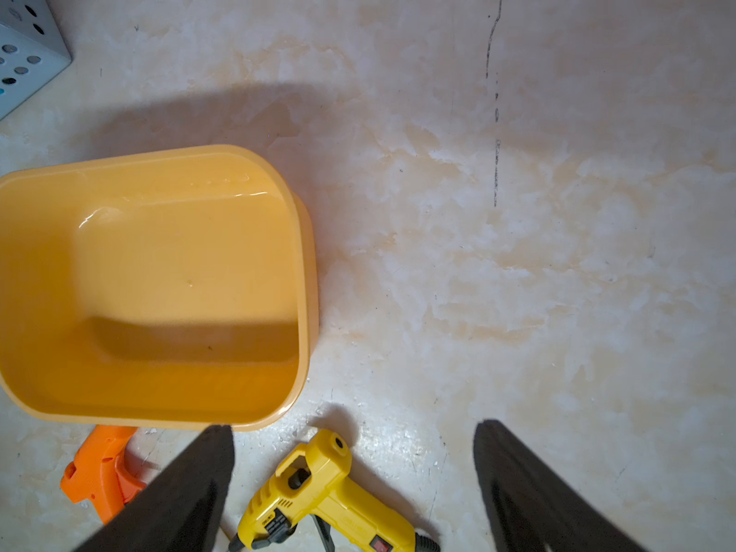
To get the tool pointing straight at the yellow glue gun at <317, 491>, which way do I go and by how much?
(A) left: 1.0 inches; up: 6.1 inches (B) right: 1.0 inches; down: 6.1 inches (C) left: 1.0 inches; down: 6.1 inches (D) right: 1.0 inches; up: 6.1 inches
(C)
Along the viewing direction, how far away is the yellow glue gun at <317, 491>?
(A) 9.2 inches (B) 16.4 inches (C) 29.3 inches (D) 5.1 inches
(A)
